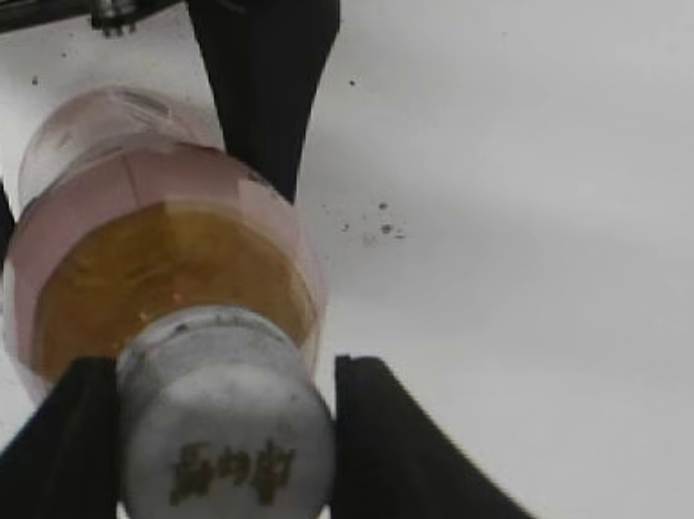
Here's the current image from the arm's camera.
[INFO] fingertips → the cap at (229, 462): 0.8 centimetres
